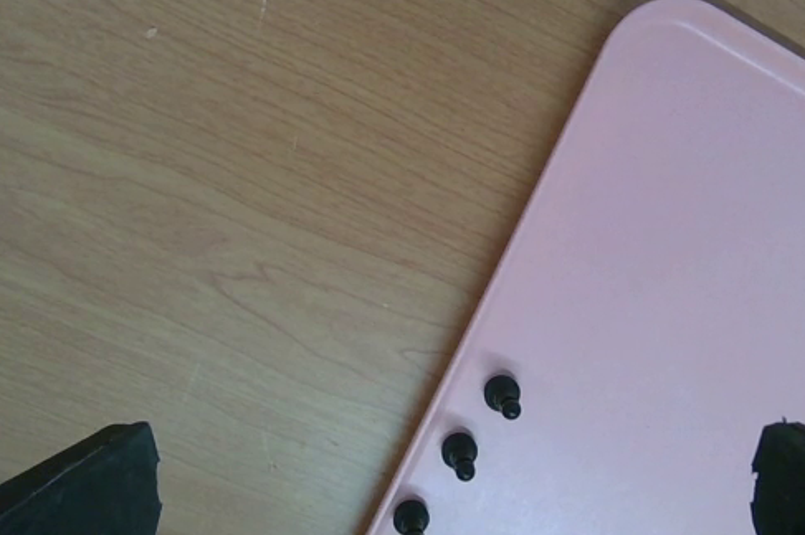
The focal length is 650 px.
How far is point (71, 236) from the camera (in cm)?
25.4
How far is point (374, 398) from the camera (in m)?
0.28
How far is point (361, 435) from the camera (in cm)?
28.0
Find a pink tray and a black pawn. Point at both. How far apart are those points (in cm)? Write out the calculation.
Pink tray: pixel (746, 251), depth ~ 29.1 cm
Black pawn: pixel (460, 446), depth ~ 27.8 cm
Gap in the image plane ~ 15.4 cm
Depth gap = 29.1 - 27.8 = 1.3 cm
Straight-line distance = sqrt(gap in the image plane**2 + depth gap**2) = sqrt(15.4**2 + 1.3**2) = 15.5 cm
